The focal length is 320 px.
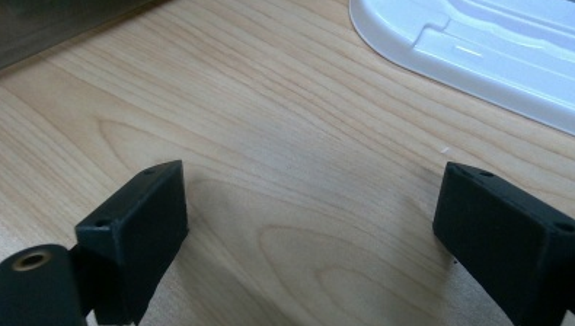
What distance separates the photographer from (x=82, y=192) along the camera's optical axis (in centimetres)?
10.5

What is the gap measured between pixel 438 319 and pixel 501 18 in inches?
4.80

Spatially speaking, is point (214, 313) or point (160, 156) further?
point (160, 156)

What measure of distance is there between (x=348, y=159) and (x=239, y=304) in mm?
60

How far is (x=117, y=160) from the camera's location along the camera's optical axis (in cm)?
11.1

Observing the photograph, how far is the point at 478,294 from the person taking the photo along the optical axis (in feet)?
0.303

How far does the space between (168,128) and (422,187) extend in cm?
9.4

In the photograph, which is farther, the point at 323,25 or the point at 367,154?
the point at 323,25

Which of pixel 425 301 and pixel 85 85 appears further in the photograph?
pixel 85 85

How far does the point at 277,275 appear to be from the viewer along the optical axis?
0.094m

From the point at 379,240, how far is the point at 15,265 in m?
0.089

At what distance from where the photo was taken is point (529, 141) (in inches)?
4.63

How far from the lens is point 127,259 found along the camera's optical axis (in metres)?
0.060

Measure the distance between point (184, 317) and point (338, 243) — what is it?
5.0 cm

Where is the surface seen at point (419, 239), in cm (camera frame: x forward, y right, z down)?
(10.0, 4.1, 2.4)

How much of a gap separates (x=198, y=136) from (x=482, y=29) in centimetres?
12.2

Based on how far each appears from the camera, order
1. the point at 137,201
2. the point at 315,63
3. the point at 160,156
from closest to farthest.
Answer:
the point at 137,201 → the point at 160,156 → the point at 315,63

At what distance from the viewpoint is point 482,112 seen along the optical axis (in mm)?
124

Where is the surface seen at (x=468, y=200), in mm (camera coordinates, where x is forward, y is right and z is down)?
(77, 43, 9)

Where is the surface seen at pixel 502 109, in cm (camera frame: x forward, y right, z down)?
(12.5, 8.4, -2.1)

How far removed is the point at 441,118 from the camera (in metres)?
0.122

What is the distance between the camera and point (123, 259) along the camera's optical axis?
5.9 centimetres

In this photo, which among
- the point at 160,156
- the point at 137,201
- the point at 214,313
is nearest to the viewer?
the point at 137,201
